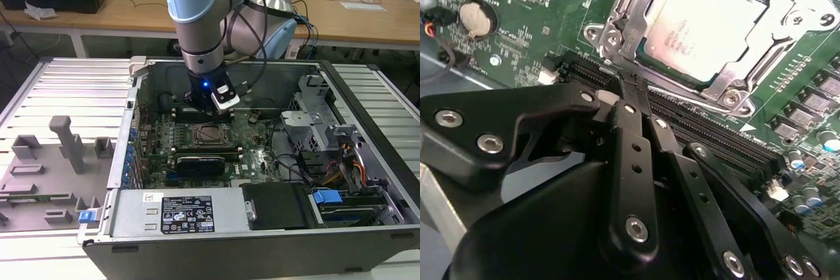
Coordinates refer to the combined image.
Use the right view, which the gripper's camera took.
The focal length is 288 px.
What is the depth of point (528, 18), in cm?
16.2
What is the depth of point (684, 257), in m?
0.07
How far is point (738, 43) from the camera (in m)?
0.13
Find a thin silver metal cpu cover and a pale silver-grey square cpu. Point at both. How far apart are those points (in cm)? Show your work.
Thin silver metal cpu cover: pixel (782, 27), depth ≈ 12.6 cm
Pale silver-grey square cpu: pixel (706, 22), depth ≈ 13.1 cm
Difference across the image ≈ 3.2 cm
Depth difference = 13.1 − 12.6 = 0.5 cm
Straight-line distance = √(difference across the image² + depth difference²) = √(3.2² + 0.5²) = 3.2 cm
